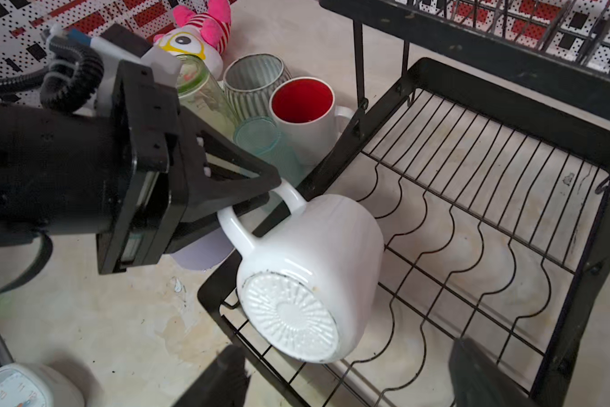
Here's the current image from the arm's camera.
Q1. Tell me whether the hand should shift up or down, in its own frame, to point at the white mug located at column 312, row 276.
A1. Down.

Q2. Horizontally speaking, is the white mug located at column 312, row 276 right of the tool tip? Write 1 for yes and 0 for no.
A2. 0

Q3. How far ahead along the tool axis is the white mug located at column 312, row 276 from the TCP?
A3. ~7.2 cm.

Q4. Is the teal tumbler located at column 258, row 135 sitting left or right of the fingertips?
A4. Left.

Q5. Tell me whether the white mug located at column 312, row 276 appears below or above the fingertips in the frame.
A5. Above.

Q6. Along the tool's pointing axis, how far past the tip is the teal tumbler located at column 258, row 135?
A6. ~27.3 cm.

